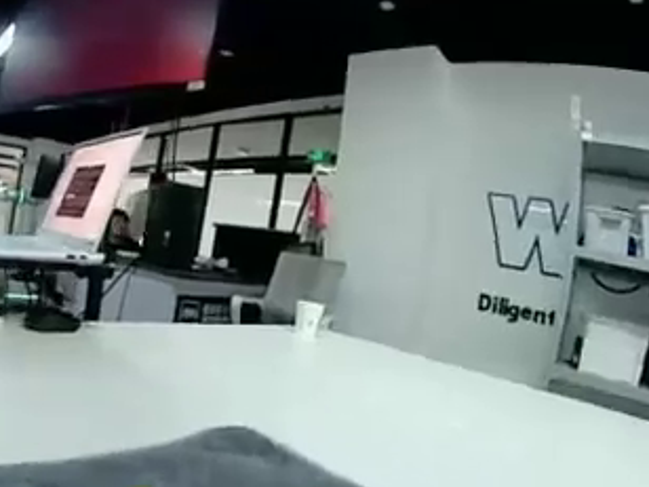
Between the surface at (218, 135) and the surface at (513, 241), what's the distance?
1) 171 centimetres 2) 341 centimetres 3) 86 centimetres
2
In terms of distance to the camera, which is greater: the surface at (494, 161) or the surface at (218, 135)?
1) the surface at (494, 161) 2) the surface at (218, 135)
2
depth of the surface at (456, 123)
1) 860 centimetres 2) 1462 centimetres 3) 297 centimetres 4) 505 centimetres
3
From where this photo was taken, how far away is the surface at (338, 201)?
1) 312 centimetres 2) 151 centimetres 3) 73 centimetres
1
Which of these two is further from the camera: the surface at (513, 241), the surface at (34, 17)?
1) the surface at (34, 17) 2) the surface at (513, 241)
2
how far away is the surface at (515, 211) from the camera in this shot
1) 475 centimetres 2) 272 centimetres 3) 89 centimetres 4) 155 centimetres
2
How far are the surface at (338, 201) and the surface at (34, 17) from each other?
1) 127 centimetres 2) 246 centimetres 3) 66 centimetres 4) 475 centimetres
2
